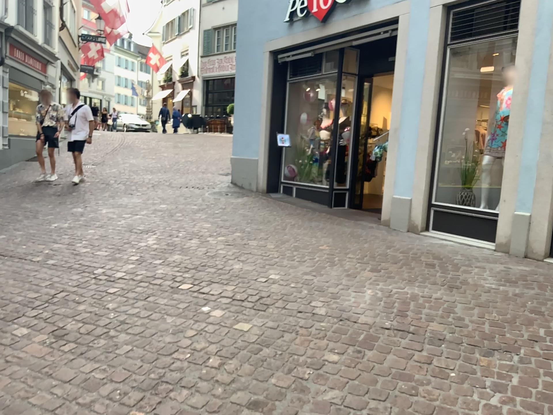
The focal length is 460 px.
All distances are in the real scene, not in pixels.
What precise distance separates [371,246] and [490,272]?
1198 millimetres

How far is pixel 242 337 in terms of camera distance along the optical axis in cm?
279

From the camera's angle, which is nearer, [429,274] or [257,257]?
[429,274]

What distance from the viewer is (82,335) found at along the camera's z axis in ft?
9.50

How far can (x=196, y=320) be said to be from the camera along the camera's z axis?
3043 mm

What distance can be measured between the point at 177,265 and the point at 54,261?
120 cm

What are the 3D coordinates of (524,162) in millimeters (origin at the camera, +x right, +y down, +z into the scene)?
(2387, -430, 4359)

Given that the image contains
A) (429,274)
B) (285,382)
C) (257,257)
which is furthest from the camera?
(257,257)

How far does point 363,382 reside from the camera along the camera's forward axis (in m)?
2.31

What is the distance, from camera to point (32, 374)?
98.3 inches

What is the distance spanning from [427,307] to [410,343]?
0.56 metres

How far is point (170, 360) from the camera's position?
101 inches

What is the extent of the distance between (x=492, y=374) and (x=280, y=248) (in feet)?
8.35

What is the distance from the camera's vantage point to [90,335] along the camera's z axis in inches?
114

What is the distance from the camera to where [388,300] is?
3.27 meters

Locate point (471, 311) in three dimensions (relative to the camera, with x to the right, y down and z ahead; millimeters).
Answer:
(1316, 685, 3055)

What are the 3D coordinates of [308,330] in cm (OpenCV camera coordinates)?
(23, 76, 285)

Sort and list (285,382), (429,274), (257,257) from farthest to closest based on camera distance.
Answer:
(257,257), (429,274), (285,382)

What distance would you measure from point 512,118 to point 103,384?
13.8ft

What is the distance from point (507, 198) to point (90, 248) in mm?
4164

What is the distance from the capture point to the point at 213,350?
8.69 ft

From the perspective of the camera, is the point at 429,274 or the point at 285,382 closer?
the point at 285,382
